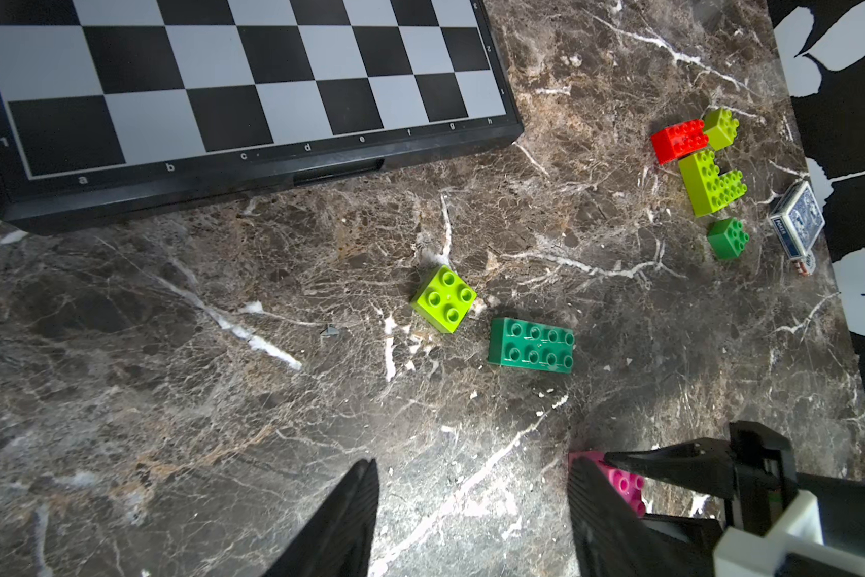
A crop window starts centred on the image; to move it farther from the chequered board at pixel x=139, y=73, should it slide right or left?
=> Right.
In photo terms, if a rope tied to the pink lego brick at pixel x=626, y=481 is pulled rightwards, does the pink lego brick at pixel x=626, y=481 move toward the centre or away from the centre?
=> Away from the centre.
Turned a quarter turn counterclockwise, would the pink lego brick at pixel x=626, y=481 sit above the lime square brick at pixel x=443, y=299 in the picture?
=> Yes.
